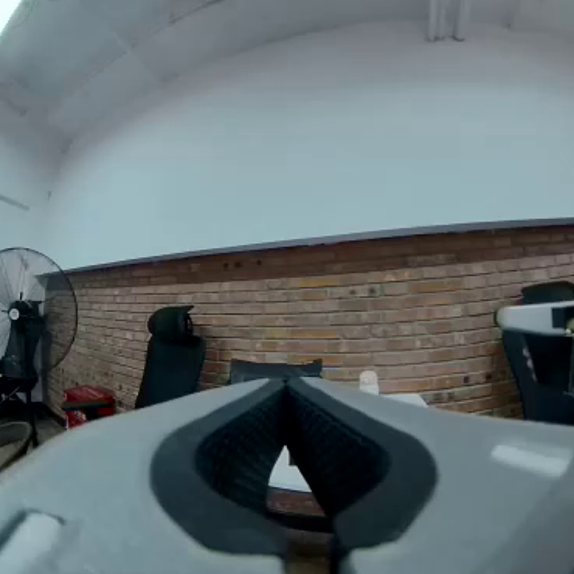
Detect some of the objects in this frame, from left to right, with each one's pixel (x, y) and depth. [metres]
- black office chair: [174, 360]; 0.978 m
- white bottle: [368, 379]; 0.752 m

